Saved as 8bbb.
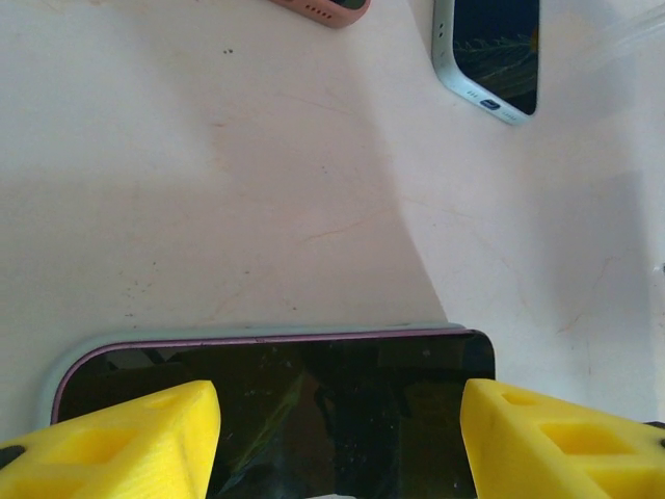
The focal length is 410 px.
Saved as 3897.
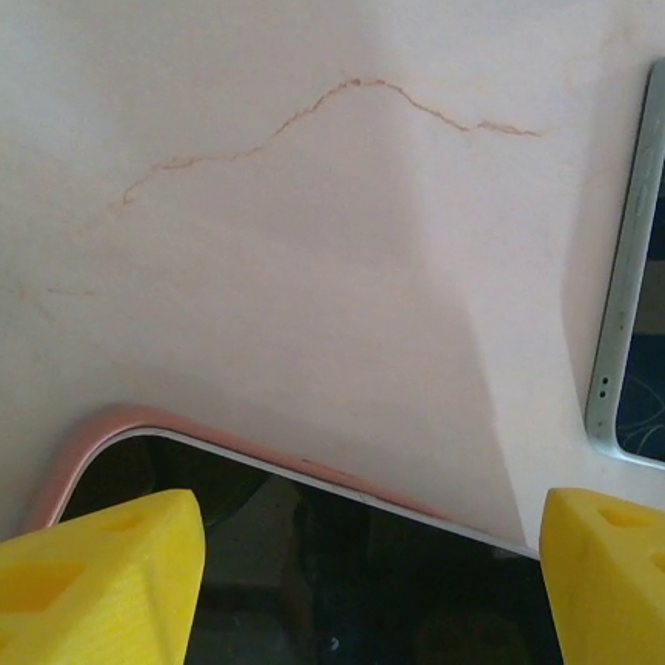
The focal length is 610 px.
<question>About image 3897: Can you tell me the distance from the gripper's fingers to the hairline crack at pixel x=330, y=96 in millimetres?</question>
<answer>about 97 millimeters</answer>
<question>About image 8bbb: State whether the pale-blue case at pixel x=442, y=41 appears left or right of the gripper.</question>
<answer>right</answer>
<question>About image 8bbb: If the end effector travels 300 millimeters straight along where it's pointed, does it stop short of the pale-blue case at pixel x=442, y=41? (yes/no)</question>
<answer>no</answer>
